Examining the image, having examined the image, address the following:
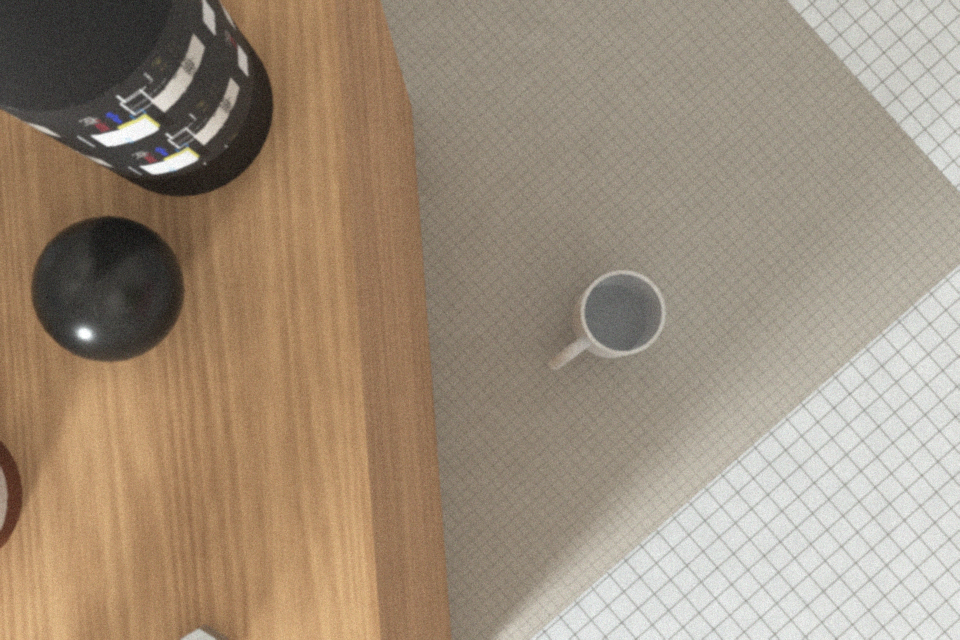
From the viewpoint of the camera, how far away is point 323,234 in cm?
47.8

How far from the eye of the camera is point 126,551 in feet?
1.548

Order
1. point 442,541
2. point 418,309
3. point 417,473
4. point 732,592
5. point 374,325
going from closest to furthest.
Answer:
point 374,325
point 417,473
point 418,309
point 442,541
point 732,592

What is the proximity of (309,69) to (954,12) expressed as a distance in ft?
5.617

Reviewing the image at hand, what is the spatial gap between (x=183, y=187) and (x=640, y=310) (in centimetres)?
61.7

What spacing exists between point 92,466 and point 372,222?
0.181 metres

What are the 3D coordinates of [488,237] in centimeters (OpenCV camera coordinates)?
(0.8, -7.3, 102.8)

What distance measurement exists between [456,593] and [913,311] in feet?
3.816

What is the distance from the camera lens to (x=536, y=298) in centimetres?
102.4

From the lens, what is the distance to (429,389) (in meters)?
0.966

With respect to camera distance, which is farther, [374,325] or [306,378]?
[374,325]

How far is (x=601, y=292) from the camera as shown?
1.020 metres

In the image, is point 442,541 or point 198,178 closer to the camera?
point 198,178

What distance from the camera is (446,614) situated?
3.146ft

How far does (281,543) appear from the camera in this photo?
0.471 meters

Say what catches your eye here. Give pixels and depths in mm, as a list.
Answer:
- mug [615,317]: 1018 mm

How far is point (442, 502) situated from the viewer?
1.015 m

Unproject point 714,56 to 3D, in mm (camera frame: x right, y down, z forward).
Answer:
(209, -235, 1034)
